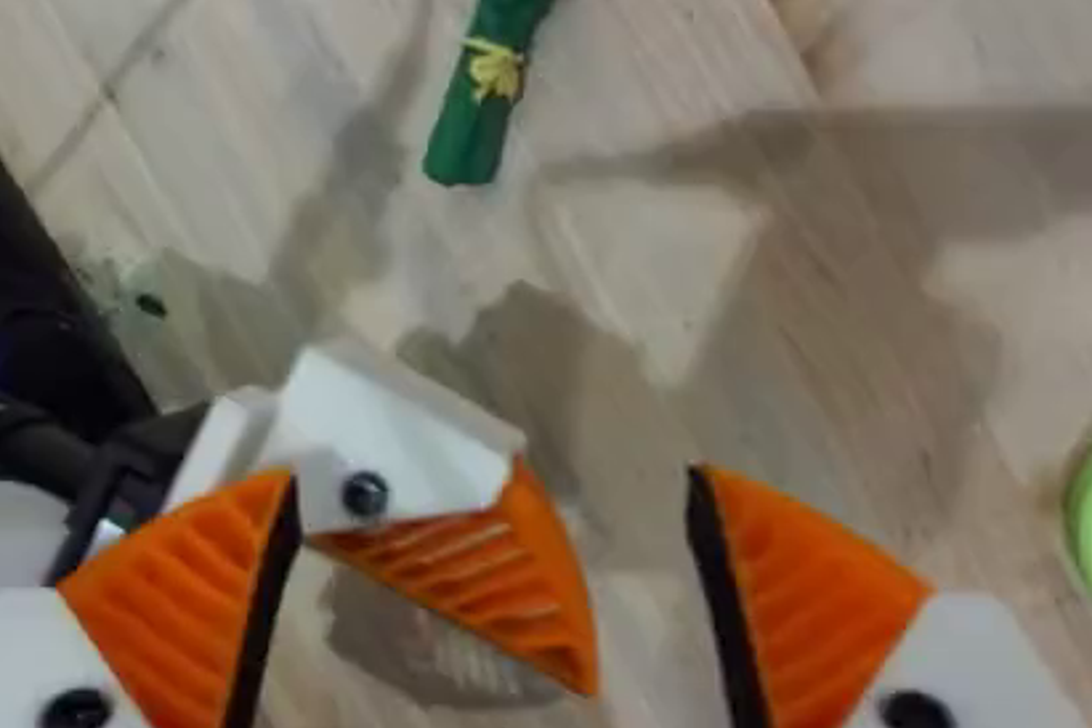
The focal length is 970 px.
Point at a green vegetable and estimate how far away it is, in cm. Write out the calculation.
Location: (487, 89)
Edges: (451, 73), (522, 96)
Apparent size = √((522 − 451)² + (96 − 73)²) = 75 px
Physical size ≈ 2.6 cm
Distance = focal length × physical size ÷ apparent size = 970 × 2.6 ÷ 75 = 33.6 cm
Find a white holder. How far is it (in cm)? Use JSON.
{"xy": [383, 447], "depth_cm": 20.7}
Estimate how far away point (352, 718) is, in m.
0.442
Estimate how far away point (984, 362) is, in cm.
33.0
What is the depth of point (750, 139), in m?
0.331
